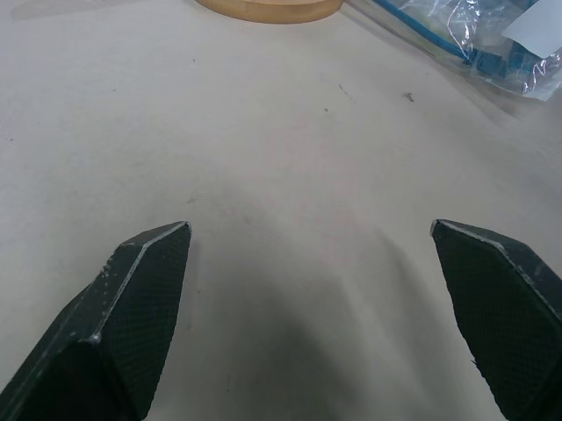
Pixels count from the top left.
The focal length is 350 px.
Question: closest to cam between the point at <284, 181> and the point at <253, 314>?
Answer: the point at <253, 314>

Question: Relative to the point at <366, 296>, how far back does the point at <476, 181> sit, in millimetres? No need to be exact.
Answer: about 41 mm

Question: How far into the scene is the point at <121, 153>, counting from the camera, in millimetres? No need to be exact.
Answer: about 133 mm

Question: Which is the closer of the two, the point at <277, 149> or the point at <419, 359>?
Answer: the point at <419, 359>

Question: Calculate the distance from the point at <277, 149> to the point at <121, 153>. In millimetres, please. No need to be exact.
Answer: about 62 mm

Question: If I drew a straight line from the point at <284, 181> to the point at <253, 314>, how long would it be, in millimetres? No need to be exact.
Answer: about 54 mm

